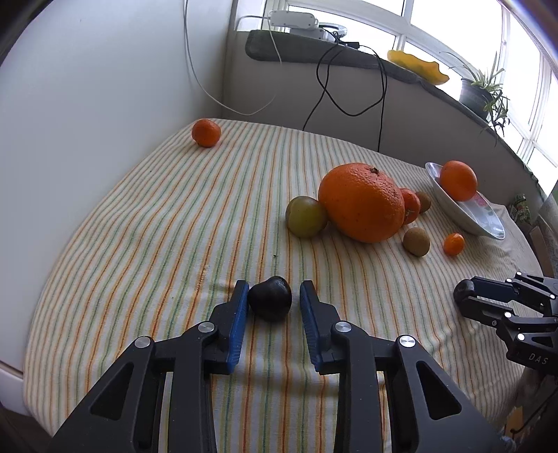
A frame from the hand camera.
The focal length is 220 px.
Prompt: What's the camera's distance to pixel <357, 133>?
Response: roughly 47.9 centimetres

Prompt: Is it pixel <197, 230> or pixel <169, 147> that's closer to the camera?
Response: pixel <197, 230>

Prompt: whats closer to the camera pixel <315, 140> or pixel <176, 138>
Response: pixel <176, 138>

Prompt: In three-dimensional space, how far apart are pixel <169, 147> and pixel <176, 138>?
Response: roughly 3.0 centimetres

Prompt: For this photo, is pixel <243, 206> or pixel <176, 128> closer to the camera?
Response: pixel <243, 206>

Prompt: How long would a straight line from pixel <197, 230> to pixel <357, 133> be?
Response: roughly 49.2 centimetres

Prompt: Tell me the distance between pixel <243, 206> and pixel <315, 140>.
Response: roughly 19.8 centimetres

